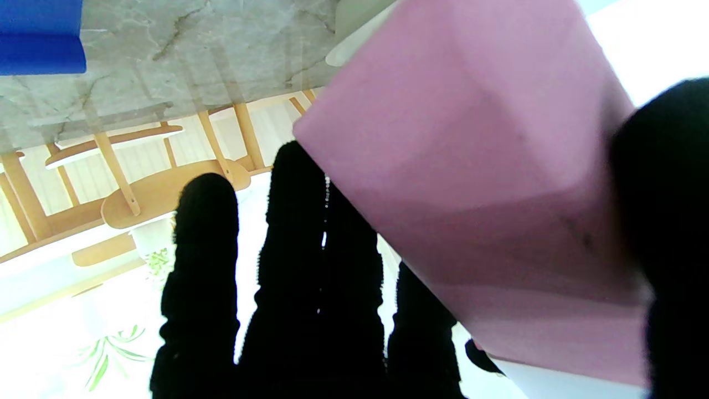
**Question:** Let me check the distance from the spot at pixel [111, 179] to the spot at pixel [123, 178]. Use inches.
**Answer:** That's roughly 0.5 in.

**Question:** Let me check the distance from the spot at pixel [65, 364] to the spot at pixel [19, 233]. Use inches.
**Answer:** That's roughly 6.1 in.

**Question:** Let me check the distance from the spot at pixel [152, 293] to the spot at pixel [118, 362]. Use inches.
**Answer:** That's roughly 3.0 in.

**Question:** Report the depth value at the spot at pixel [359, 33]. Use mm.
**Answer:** Roughly 223 mm from the viewpoint.

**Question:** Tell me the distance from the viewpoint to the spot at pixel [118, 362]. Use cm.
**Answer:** Roughly 32.8 cm.

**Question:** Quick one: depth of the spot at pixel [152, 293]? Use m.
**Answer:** Close to 0.354 m.

